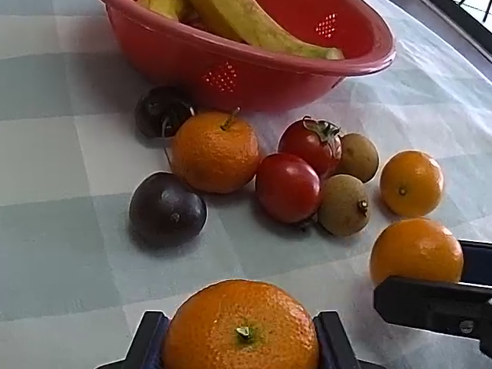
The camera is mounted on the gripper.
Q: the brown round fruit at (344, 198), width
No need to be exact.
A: Roughly 23mm.
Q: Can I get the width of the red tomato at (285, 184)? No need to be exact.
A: Roughly 30mm.
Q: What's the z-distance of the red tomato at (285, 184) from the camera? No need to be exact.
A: Roughly 211mm.
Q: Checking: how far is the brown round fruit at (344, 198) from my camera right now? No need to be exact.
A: Roughly 220mm.
